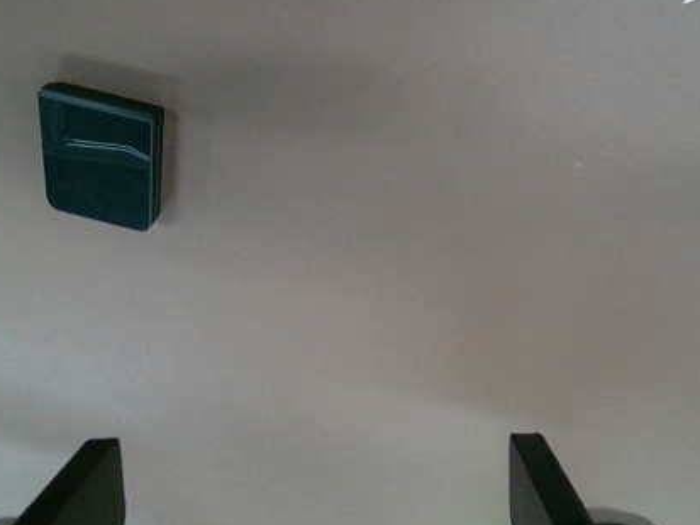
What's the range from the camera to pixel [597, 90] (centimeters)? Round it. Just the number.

33

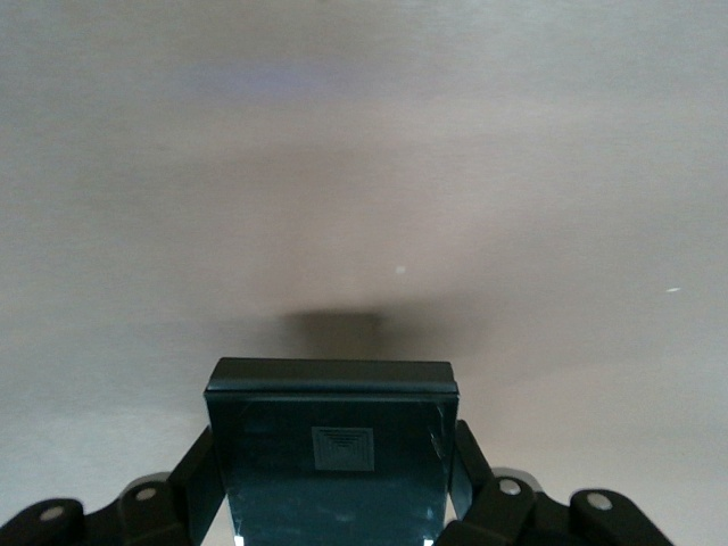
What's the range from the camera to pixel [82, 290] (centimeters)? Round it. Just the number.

15

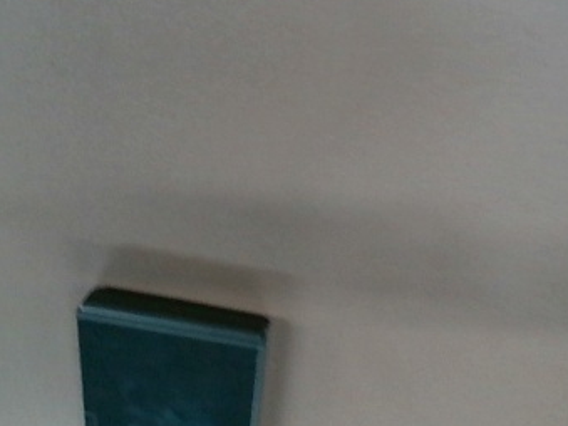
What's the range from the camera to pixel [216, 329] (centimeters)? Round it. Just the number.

24

